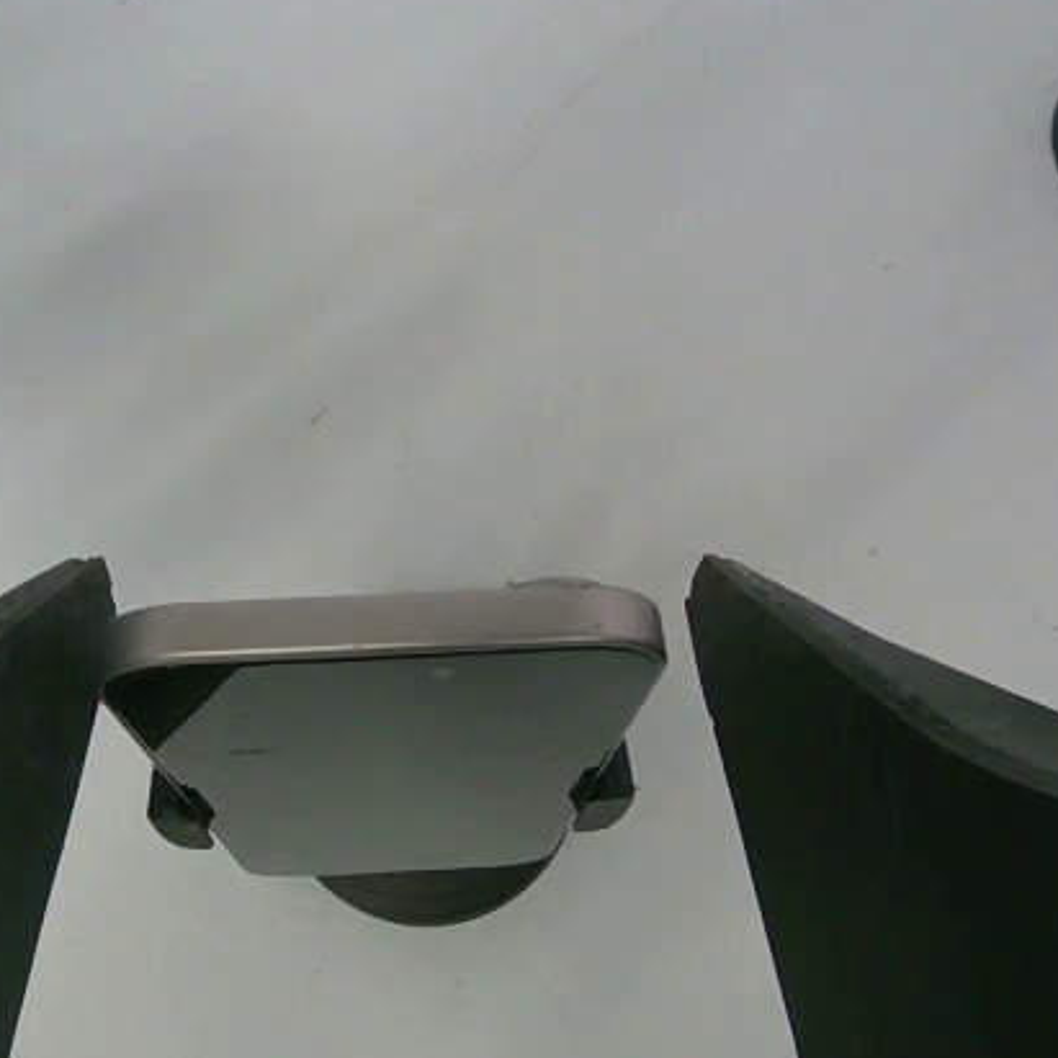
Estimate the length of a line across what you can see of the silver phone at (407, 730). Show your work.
True size ≈ 6.8 cm
Endpoints: (146, 748), (631, 716)
Size in the image = sqrt((631 - 146)^2 + (748 - 716)^2) = 486 px
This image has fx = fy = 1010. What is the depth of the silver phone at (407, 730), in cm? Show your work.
Distance = focal length * true size / size in the image = 1010 * 6.8 / 486 = 14.1 cm
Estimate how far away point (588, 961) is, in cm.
35.8
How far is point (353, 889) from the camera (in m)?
0.357
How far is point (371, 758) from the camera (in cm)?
15.0
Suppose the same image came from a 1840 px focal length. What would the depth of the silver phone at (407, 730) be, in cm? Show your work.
Distance = focal length * true size / size in the image = 1840 * 6.8 / 486 = 25.7 cm
